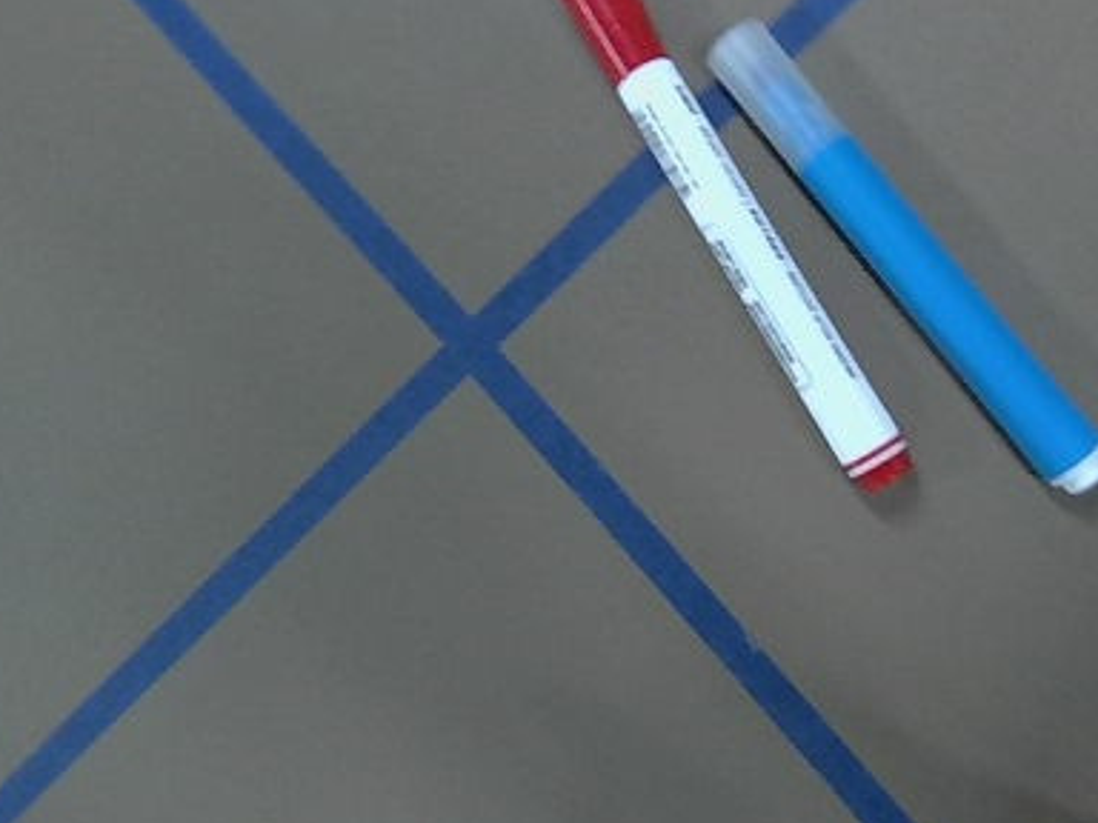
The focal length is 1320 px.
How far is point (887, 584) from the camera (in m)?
0.315
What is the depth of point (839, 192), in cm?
30.0
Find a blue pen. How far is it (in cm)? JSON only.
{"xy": [756, 70], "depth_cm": 30.3}
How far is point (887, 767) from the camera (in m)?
0.318
